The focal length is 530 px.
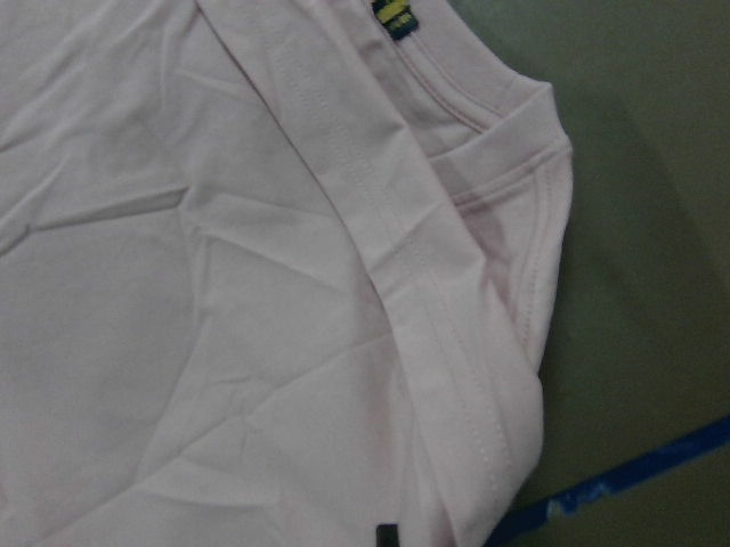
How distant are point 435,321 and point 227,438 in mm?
104

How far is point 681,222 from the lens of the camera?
195 mm

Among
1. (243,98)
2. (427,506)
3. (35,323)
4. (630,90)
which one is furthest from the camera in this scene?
(35,323)

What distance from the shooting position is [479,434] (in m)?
0.168

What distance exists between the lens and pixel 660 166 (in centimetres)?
19.4

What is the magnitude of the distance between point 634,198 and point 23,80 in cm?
25.3

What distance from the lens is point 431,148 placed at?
8.15 inches

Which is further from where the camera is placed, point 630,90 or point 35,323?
point 35,323

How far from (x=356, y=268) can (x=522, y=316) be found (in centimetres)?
6.7

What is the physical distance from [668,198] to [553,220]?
0.138ft

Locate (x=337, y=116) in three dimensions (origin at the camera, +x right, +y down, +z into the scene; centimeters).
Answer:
(-1.2, -6.2, 20.9)

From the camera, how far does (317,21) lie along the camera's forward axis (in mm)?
205

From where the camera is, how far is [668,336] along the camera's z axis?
199mm

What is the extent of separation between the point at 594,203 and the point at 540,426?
0.086 m

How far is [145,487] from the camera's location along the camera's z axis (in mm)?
231

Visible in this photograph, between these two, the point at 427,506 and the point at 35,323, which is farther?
the point at 35,323

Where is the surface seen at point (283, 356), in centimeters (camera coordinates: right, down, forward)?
(-3.5, 3.5, 22.1)

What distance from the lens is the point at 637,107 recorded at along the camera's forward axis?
19.3 cm

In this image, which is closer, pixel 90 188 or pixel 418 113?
pixel 418 113

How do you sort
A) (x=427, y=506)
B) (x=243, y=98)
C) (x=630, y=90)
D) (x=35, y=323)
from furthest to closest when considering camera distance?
(x=35, y=323) → (x=243, y=98) → (x=630, y=90) → (x=427, y=506)

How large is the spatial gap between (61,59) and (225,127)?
7.6 cm

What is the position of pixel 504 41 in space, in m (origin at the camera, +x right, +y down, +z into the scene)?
(0.052, -0.086, 0.197)

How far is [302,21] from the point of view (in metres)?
0.206
